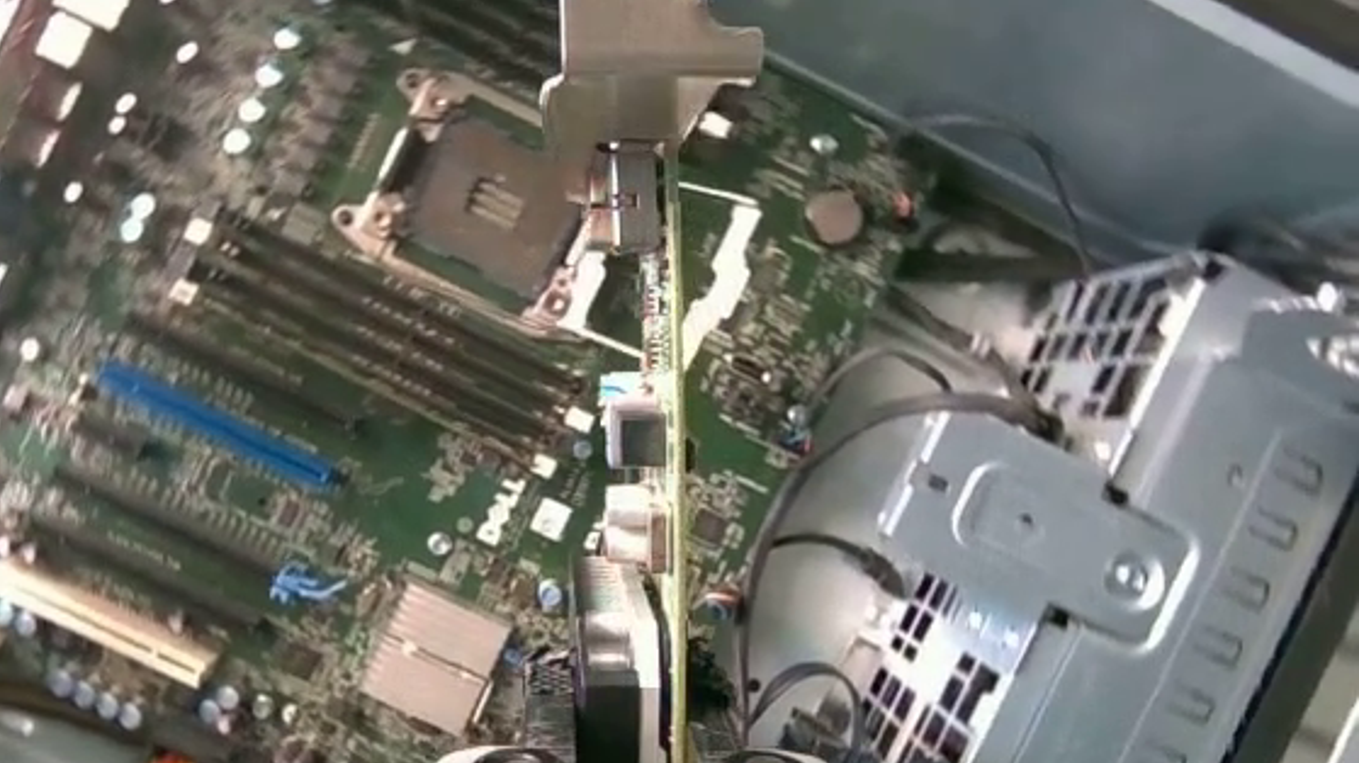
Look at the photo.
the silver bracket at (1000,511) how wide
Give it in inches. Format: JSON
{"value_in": 2.0}
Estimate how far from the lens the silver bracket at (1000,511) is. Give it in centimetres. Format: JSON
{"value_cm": 27.6}
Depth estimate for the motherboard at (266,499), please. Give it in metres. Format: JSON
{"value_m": 0.350}
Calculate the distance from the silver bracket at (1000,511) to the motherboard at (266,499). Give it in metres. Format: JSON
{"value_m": 0.248}
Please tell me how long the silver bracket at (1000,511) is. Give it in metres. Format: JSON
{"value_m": 0.086}
